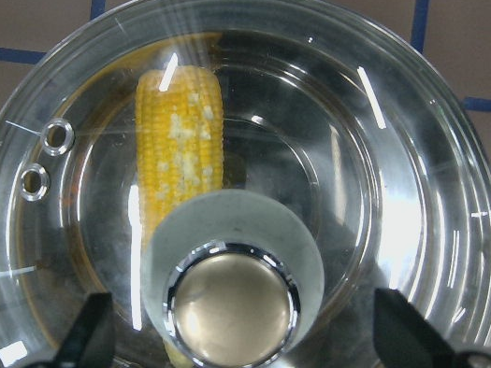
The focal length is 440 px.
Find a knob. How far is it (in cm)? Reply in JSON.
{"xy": [233, 292], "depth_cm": 14.4}
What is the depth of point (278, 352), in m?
0.15
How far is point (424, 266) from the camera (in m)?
0.22
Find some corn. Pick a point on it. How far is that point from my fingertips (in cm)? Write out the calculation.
Where the fingertips would meet: pixel (240, 300), depth ≈ 16.0 cm
Corn: pixel (178, 145), depth ≈ 22.9 cm
Ahead = object depth − fingertip depth = 22.9 − 16.0 = 6.9 cm
Right of the fingertips ≈ -2.8 cm
Down from the fingertips ≈ -5.7 cm
Distance = √(ahead² + right² + down²) = √(6.9² + (-2.8)² + (-5.7)²) = 9.4 cm
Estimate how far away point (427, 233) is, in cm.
22.2
